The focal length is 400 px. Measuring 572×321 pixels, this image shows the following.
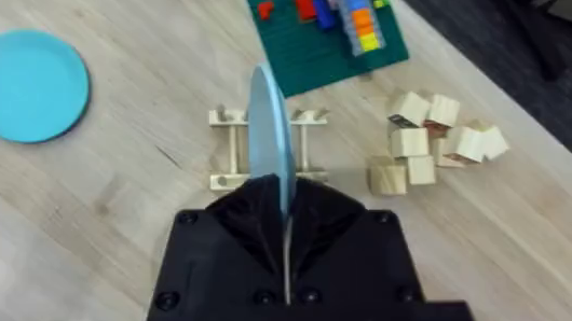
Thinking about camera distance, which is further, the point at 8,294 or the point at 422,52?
the point at 422,52

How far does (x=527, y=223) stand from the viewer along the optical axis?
47.8cm

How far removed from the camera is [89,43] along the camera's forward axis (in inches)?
16.25

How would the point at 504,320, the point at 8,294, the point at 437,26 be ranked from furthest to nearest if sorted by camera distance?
the point at 437,26 → the point at 504,320 → the point at 8,294

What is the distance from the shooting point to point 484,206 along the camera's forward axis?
1.543ft

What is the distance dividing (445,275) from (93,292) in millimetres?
384

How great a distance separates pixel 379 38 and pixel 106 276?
365 millimetres

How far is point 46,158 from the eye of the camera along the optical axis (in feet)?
1.311

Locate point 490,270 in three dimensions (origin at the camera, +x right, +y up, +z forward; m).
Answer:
(0.241, -0.131, 0.466)

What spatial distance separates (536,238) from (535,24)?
4.435 ft

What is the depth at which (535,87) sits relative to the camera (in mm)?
1542

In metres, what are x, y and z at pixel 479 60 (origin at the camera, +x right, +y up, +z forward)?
(0.740, 0.382, 1.513)

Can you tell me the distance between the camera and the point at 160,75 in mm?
422

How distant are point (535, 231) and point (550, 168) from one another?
0.080 metres

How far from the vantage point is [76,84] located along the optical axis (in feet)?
1.320

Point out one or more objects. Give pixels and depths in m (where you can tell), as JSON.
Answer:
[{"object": "pale blue plate", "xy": [269, 123]}, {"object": "dish rack", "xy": [234, 181]}, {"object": "turquoise plate", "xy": [26, 85], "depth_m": 0.397}, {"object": "green block board", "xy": [323, 36], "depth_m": 0.448}]

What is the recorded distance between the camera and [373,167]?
1.418 ft

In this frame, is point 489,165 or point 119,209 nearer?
point 119,209
